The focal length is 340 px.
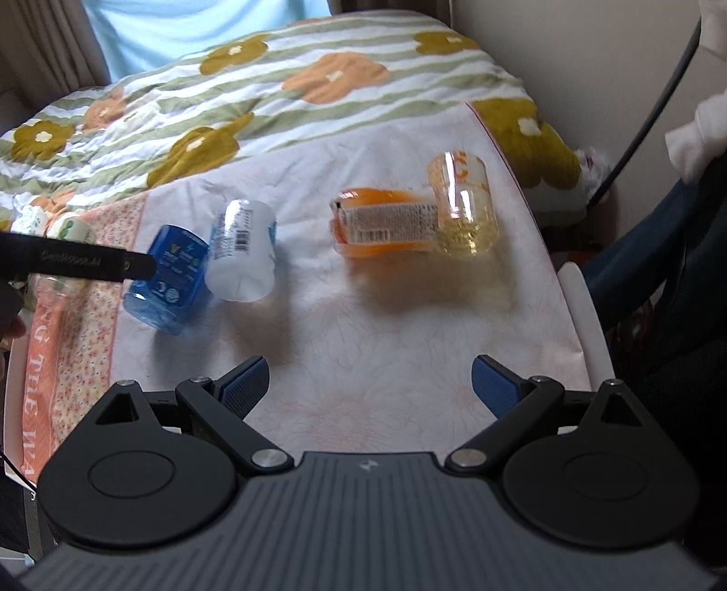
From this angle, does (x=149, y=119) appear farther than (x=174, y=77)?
No

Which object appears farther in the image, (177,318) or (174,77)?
(174,77)

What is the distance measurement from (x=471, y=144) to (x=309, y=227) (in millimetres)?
210

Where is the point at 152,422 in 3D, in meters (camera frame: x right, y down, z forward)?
(-0.050, 0.033, 0.063)

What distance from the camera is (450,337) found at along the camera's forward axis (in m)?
0.266

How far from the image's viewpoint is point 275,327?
28.0 centimetres

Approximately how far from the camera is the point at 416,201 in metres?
0.261

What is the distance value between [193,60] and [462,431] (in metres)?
1.362

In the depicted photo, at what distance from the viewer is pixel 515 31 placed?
775 millimetres

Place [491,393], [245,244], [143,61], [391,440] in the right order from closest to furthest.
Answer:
1. [491,393]
2. [391,440]
3. [245,244]
4. [143,61]

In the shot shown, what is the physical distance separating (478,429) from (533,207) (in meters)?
0.464

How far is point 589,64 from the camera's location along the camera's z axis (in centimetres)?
56.0

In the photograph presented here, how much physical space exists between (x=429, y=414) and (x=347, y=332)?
9.3cm

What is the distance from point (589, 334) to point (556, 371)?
4.1 centimetres

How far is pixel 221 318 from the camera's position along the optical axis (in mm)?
287

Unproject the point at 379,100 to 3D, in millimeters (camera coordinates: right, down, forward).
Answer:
(25, -406, 683)

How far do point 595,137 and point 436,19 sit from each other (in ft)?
2.637

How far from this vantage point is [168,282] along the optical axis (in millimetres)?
249

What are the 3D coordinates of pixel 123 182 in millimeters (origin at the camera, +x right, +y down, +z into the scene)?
(-643, -264, 695)

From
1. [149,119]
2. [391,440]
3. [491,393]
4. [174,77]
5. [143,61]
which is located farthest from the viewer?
[143,61]

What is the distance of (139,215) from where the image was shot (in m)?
0.362

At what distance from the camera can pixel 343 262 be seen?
0.305 metres

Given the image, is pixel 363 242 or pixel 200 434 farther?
pixel 363 242
